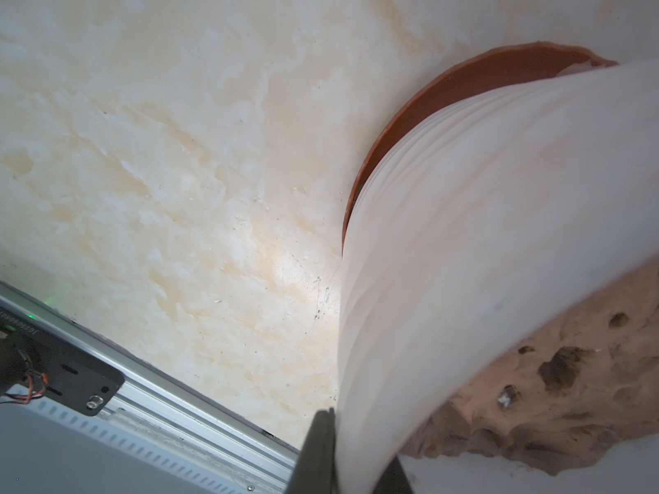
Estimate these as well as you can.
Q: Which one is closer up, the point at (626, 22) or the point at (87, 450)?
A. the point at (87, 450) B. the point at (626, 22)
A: B
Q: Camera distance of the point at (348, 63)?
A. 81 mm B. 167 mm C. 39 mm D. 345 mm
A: B
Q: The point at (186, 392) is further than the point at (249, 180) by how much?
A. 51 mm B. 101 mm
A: B
